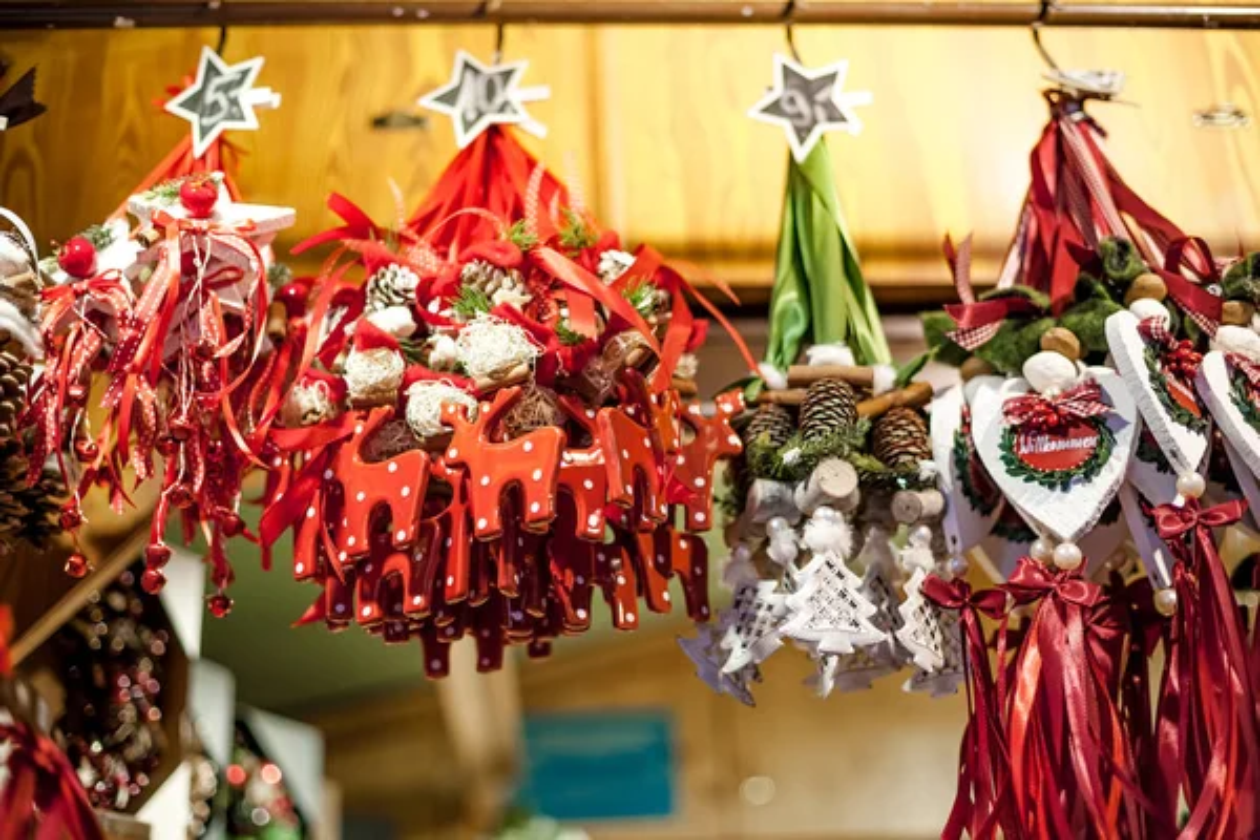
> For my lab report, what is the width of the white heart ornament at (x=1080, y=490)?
10 cm
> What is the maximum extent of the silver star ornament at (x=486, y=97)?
8 cm
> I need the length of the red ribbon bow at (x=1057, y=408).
6 cm
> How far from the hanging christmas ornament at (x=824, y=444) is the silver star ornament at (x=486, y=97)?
33 cm
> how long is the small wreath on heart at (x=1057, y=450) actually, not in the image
7 cm
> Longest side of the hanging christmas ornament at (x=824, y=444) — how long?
38 cm
